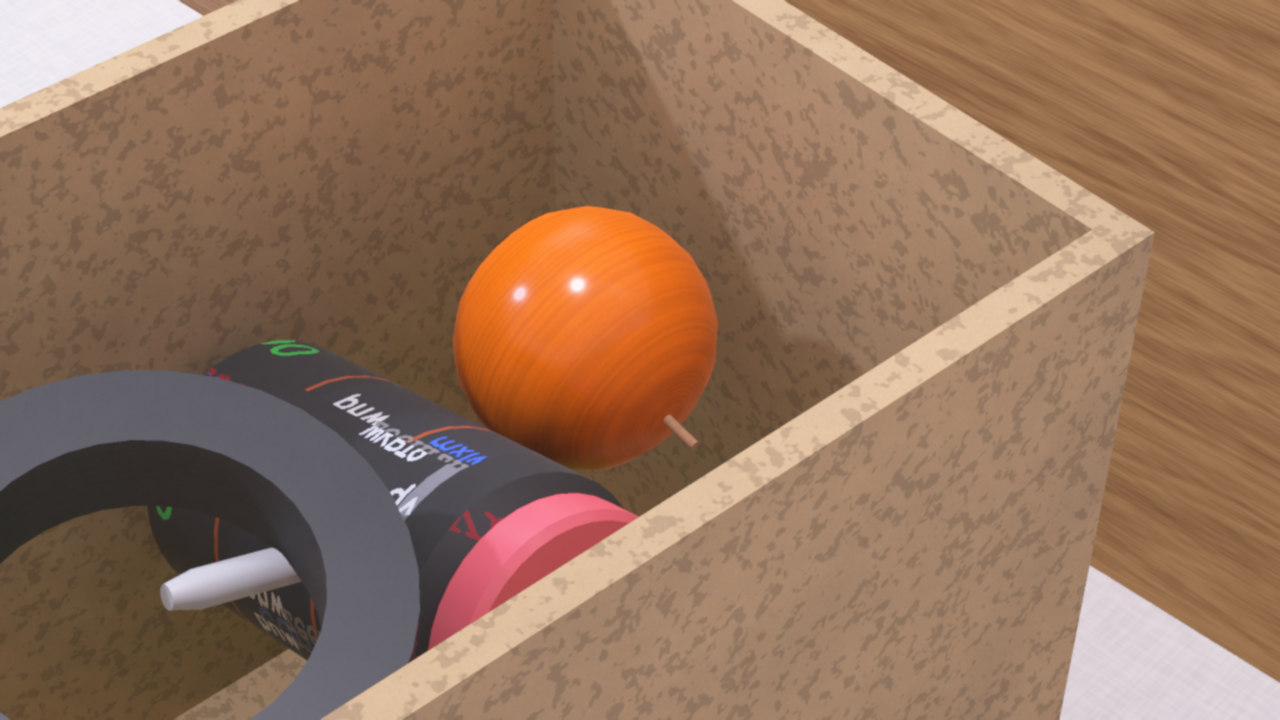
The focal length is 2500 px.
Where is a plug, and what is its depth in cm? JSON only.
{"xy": [228, 580], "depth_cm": 53.5}
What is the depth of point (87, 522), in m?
0.645
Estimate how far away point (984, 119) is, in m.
1.122
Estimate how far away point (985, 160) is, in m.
0.556
